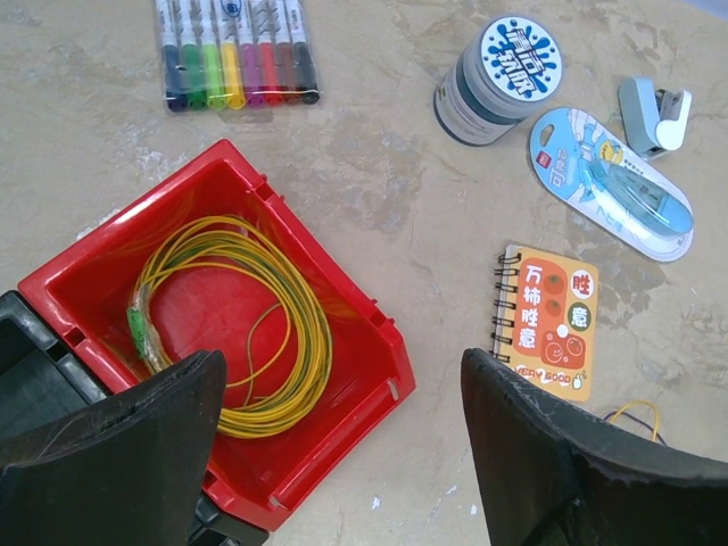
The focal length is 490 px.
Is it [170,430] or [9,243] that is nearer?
[170,430]

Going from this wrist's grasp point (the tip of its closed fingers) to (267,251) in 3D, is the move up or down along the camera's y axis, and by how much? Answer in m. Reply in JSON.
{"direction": "up", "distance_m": 0.039}

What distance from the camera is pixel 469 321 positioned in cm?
35.5

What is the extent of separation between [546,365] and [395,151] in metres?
0.191

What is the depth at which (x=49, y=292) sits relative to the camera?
0.220m

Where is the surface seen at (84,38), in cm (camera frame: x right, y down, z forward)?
(-18.1, -15.2, 31.6)

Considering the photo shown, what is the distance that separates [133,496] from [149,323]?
0.206m

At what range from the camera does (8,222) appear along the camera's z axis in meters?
0.291

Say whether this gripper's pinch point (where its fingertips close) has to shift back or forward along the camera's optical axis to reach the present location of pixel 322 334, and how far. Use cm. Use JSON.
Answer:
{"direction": "forward", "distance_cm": 12.5}

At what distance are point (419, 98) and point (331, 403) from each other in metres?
0.231

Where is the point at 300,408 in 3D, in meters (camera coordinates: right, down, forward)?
(-0.037, 0.079, 0.284)

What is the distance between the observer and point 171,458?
106mm

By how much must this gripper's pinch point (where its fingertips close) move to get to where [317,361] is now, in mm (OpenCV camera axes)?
(-19, 23, 124)

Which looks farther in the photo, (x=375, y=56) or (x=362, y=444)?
(x=375, y=56)

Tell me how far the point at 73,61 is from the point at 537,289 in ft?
1.148

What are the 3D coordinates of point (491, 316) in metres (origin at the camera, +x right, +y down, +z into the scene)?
(0.094, 0.032, 0.359)

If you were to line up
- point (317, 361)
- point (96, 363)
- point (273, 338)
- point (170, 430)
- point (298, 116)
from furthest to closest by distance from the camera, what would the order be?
point (298, 116), point (273, 338), point (317, 361), point (96, 363), point (170, 430)

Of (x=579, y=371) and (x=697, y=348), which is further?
(x=697, y=348)

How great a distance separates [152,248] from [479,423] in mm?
222

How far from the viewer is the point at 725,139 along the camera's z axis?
441mm

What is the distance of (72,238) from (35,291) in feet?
0.298

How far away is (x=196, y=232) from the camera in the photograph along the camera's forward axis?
298mm

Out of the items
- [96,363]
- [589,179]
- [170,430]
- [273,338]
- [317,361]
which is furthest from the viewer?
[589,179]

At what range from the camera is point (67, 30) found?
1.029 feet

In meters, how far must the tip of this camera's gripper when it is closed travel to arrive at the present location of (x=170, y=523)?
0.062

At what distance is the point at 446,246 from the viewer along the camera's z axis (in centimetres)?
35.8

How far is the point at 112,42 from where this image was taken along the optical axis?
0.320 meters
